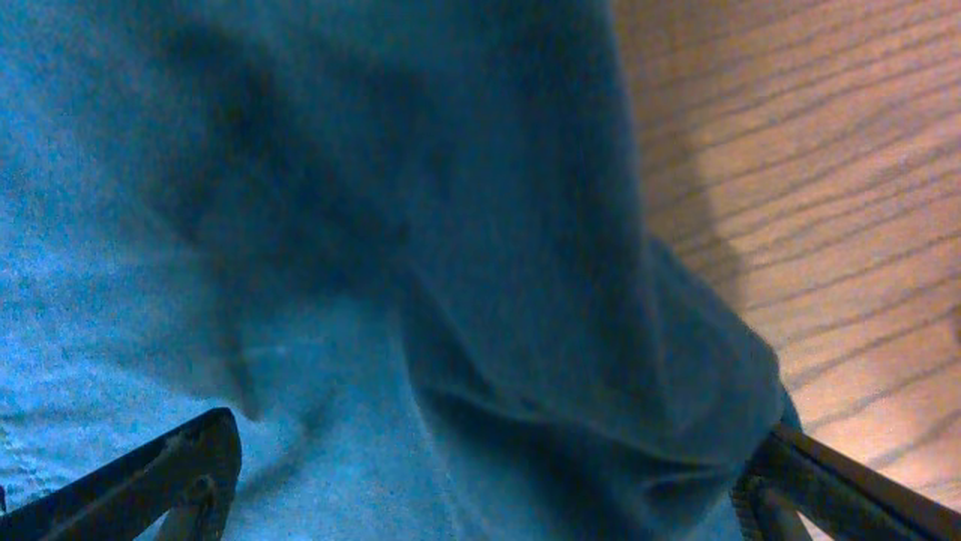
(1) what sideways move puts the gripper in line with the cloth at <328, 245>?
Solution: 42 mm to the left.
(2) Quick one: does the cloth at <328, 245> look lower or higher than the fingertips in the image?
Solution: Higher.
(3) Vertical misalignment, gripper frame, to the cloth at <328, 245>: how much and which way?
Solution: 19 mm up.
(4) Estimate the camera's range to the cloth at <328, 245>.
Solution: ~139 mm.
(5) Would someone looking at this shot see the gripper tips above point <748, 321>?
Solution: No.
